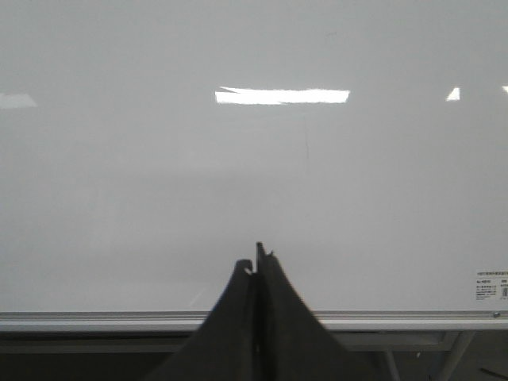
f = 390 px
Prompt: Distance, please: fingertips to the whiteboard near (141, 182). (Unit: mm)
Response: 248 millimeters

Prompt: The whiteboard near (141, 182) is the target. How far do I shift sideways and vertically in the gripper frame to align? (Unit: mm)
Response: left 101 millimeters, down 51 millimeters

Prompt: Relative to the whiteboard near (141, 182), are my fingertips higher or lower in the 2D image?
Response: lower

